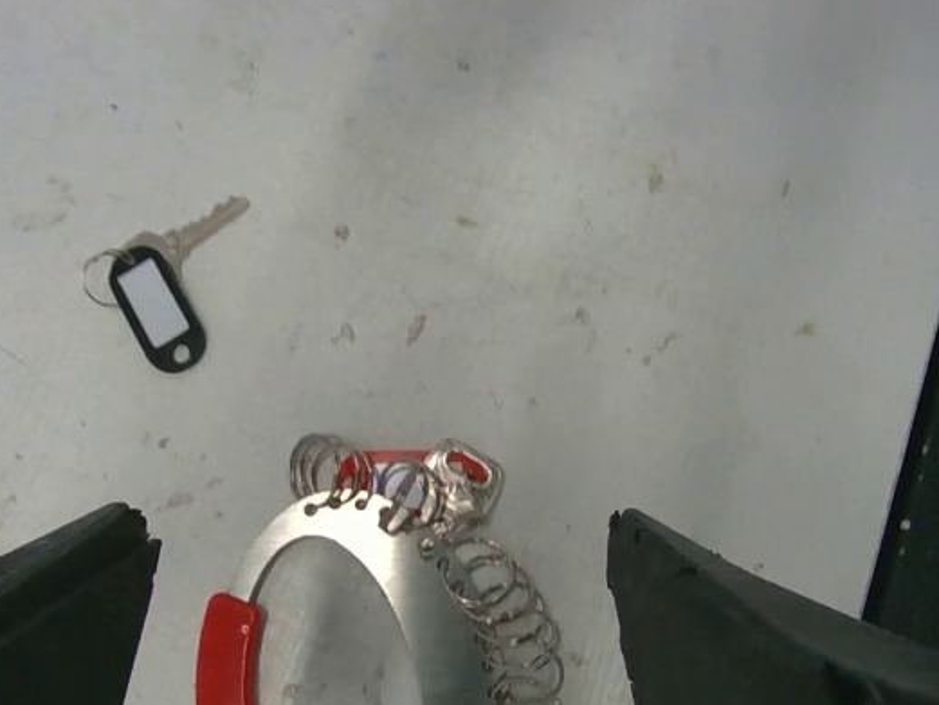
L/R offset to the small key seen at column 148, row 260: left: 3 in
